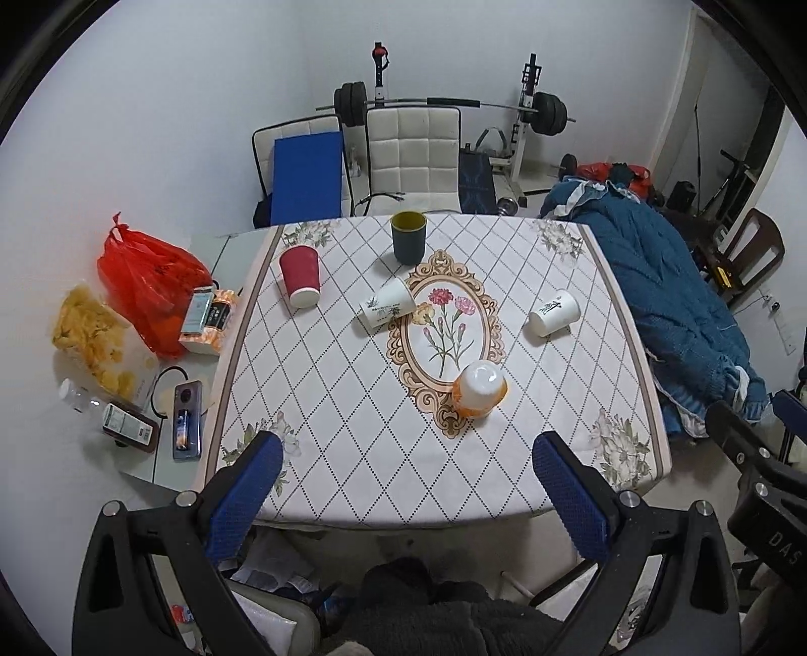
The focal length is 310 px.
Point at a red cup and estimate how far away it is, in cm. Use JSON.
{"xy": [300, 276], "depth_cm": 57.1}
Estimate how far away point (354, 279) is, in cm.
64.9
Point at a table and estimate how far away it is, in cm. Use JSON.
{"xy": [352, 383], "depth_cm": 52.8}
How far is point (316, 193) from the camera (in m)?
1.092
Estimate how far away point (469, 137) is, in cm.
197.3
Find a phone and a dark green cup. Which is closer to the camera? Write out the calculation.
Phone: at (186, 421), depth ≈ 46.8 cm
Dark green cup: at (408, 236), depth ≈ 58.7 cm
Comparison: 46.8 < 58.7
Answer: phone
